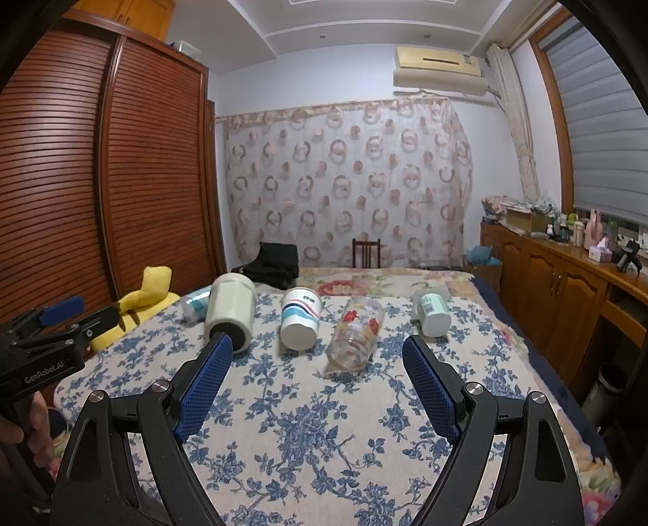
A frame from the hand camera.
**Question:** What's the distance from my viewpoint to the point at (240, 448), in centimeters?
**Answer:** 18.3 centimeters.

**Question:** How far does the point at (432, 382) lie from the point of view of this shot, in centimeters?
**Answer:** 7.8 centimeters.

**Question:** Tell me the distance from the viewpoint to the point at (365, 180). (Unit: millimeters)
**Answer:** 1989 millimeters.

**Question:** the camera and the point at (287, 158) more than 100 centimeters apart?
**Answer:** Yep.

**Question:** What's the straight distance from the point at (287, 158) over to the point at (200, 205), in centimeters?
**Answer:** 107.1 centimeters.

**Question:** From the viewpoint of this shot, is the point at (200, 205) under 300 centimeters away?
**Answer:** Yep.

